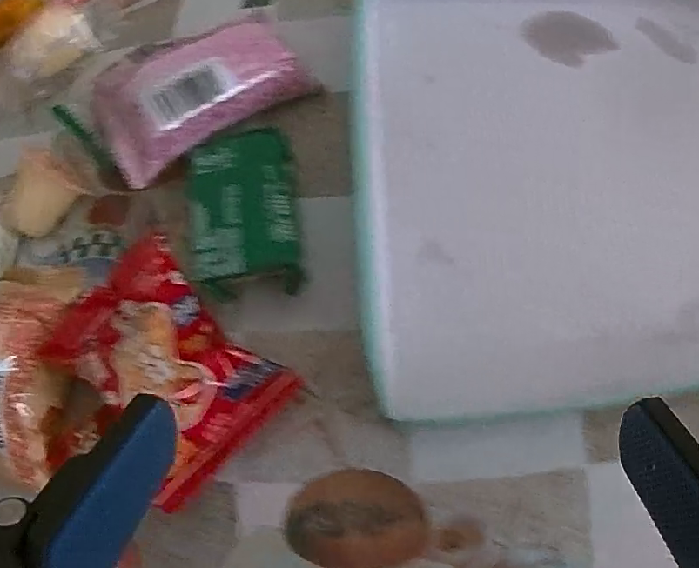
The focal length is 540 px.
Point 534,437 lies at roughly 19.0 centimetres from the camera.
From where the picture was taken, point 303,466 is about 19.7 centimetres away.
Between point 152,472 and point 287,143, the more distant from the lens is point 287,143.
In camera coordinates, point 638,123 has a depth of 23.3 centimetres.
